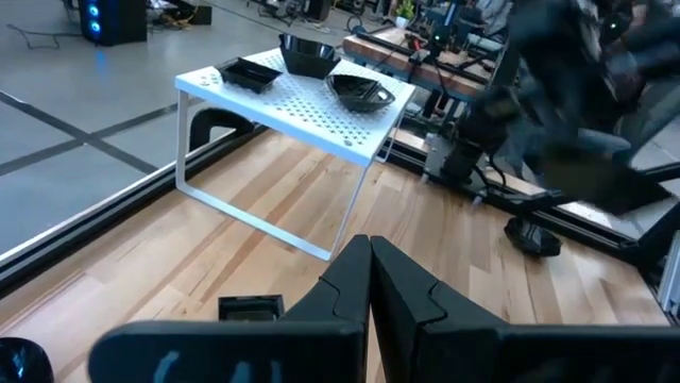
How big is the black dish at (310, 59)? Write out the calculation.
Actual span ≈ 7.6 cm
Opposite edges: (280, 51), (335, 65)
Span in the image = √((335 − 280)² + (65 − 51)²) = 57 px
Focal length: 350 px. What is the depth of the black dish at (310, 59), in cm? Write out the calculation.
Distance from the camera = focal length × actual span / span in the image = 350 × 7.6 / 57 = 46.7 cm
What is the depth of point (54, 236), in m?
0.330
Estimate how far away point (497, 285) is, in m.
0.478
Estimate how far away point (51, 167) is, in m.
1.601
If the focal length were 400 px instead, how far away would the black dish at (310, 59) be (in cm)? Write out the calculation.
Distance from the camera = focal length × actual span / span in the image = 400 × 7.6 / 57 = 53.3 cm
